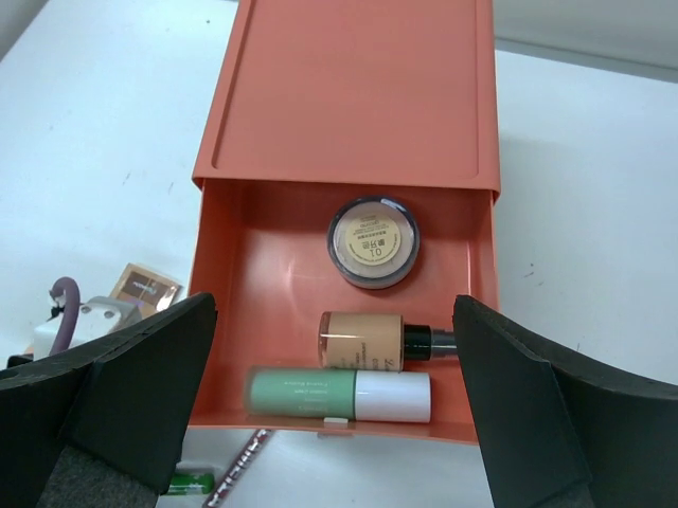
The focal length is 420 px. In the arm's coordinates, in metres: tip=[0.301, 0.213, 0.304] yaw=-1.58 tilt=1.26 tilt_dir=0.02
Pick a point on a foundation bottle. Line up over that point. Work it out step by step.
Foundation bottle: pixel (371, 340)
Going straight down, the gripper lands at: (361, 353)
Gap right in the picture ~ 0.006 m
Gap up in the picture ~ 0.007 m
Picture right, in the arm's axes = (cos(yaw), sin(yaw)) = (cos(-1.58), sin(-1.58)) = (-0.009, -1.000)
Picture up, in the arm's axes = (-sin(yaw), cos(yaw)) = (1.000, -0.009)
Move = gap right * picture right + gap up * picture up = 0.006 * (-0.009, -1.000) + 0.007 * (1.000, -0.009) = (0.007, -0.006) m
Target = tip + move = (0.301, 0.213) + (0.007, -0.006) = (0.308, 0.207) m
Length of the move = sqrt(0.007**2 + (-0.006)**2) = 0.009 m
Already lined up (within 0.02 m)? 0.009 < 0.02, so yes
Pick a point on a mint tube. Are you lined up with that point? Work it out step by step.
Mint tube: pixel (339, 394)
Going straight down, the gripper lands at: (361, 353)
Gap right in the picture ~ -0.014 m
Gap up in the picture ~ -0.023 m
Picture right, in the arm's axes = (cos(yaw), sin(yaw)) = (cos(-1.58), sin(-1.58)) = (-0.009, -1.000)
Picture up, in the arm's axes = (-sin(yaw), cos(yaw)) = (1.000, -0.009)
Move = gap right * picture right + gap up * picture up = -0.014 * (-0.009, -1.000) + (-0.023) * (1.000, -0.009) = (-0.023, 0.014) m
Target = tip + move = (0.301, 0.213) + (-0.023, 0.014) = (0.278, 0.227) m
Length of the move = sqrt((-0.023)**2 + 0.014**2) = 0.027 m
Lined up (within 0.02 m)? 0.027 >= 0.02, so no
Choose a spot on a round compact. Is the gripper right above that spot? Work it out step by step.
Round compact: pixel (373, 241)
Going straight down, the gripper lands at: (361, 353)
Gap right in the picture ~ 0.009 m
Gap up in the picture ~ 0.073 m
Picture right, in the arm's axes = (cos(yaw), sin(yaw)) = (cos(-1.58), sin(-1.58)) = (-0.009, -1.000)
Picture up, in the arm's axes = (-sin(yaw), cos(yaw)) = (1.000, -0.009)
Move = gap right * picture right + gap up * picture up = 0.009 * (-0.009, -1.000) + 0.073 * (1.000, -0.009) = (0.073, -0.010) m
Target = tip + move = (0.301, 0.213) + (0.073, -0.010) = (0.374, 0.203) m
Length of the move = sqrt(0.073**2 + (-0.010)**2) = 0.074 m
Lined up (within 0.02 m)? 0.074 >= 0.02, so no
